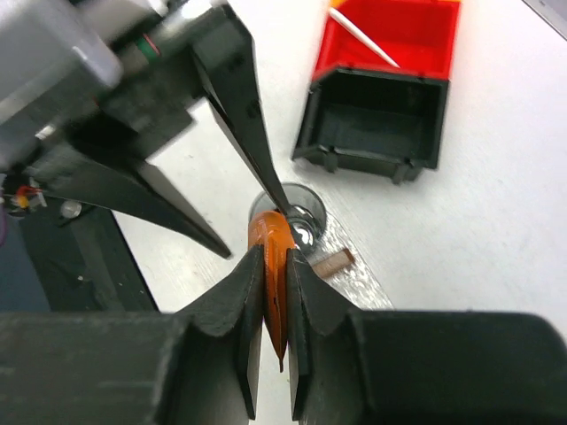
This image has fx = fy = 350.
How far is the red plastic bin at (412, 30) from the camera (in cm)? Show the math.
True span ≈ 17.3 cm
Opposite edges: (322, 40), (454, 40)
Span in the image = 454 - 322 = 132 px
Depth = focal length * true span / span in the image = 350 * 17.3 / 132 = 45.9 cm
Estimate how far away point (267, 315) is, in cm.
12.8
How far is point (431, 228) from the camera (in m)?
0.458
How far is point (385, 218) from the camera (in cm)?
46.9
